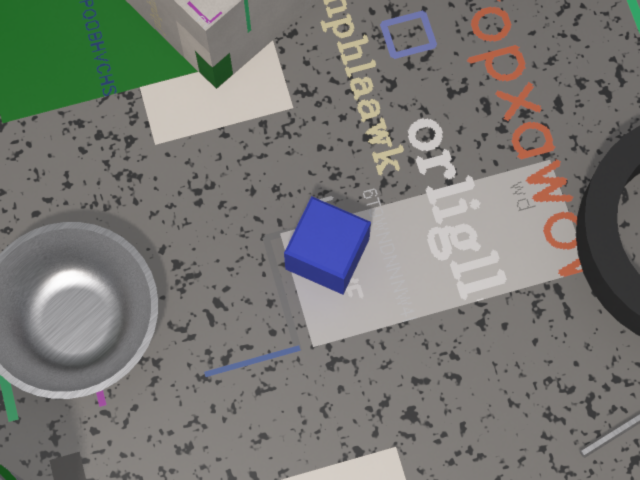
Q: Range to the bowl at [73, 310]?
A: 0.626 m
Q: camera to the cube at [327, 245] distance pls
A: 0.609 m
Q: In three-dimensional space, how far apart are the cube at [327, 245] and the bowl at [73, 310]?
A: 0.117 m
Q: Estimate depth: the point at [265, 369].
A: 0.621 m
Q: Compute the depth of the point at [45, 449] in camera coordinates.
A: 0.611 m
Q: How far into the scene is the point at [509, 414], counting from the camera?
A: 0.615 m
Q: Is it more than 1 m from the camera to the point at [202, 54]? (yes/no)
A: No
